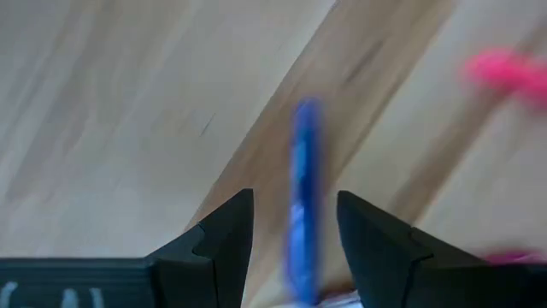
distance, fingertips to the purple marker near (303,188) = 0.010 meters
